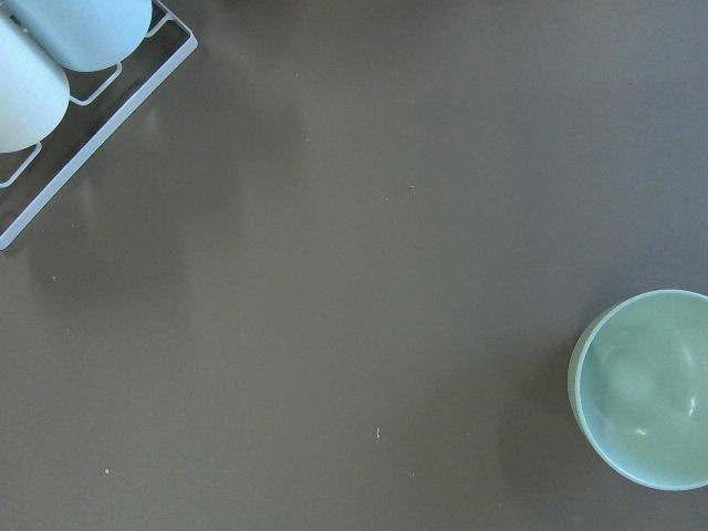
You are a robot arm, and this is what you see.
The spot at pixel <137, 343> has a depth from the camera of 15.6 inches.
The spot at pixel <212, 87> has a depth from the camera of 16.0 inches.
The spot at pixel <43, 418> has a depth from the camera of 15.5 inches.
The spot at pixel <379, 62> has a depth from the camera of 16.1 inches.
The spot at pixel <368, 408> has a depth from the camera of 15.5 inches.
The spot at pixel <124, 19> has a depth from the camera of 12.1 inches.
